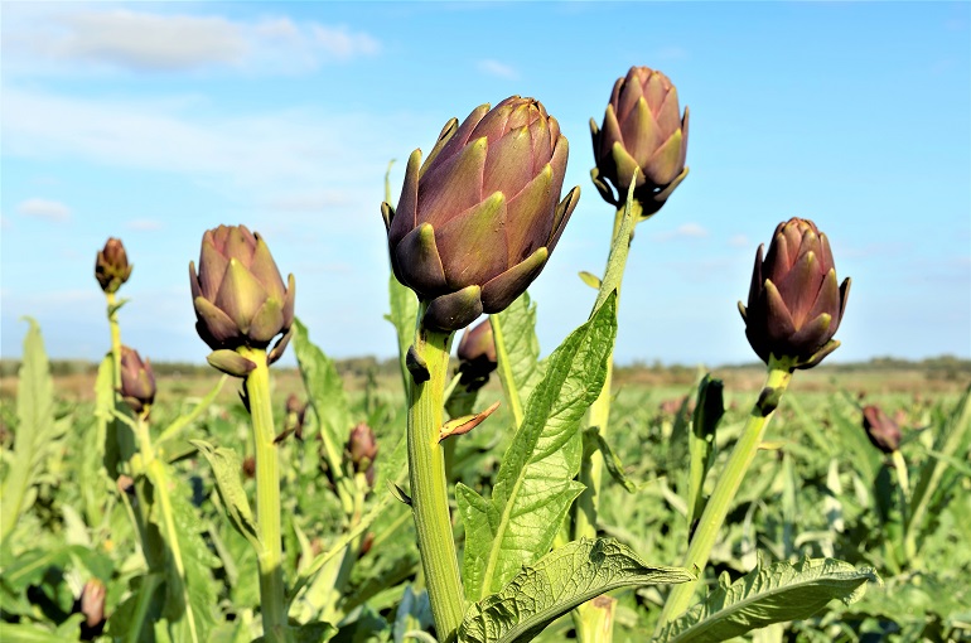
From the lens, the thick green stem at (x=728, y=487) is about 83.7 cm away.
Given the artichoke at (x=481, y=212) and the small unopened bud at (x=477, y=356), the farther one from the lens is the small unopened bud.
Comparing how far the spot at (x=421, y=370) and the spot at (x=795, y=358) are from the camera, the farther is the spot at (x=795, y=358).
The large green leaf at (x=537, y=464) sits 72.6 cm from the camera.
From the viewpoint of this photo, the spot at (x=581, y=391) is 71.0 cm away.
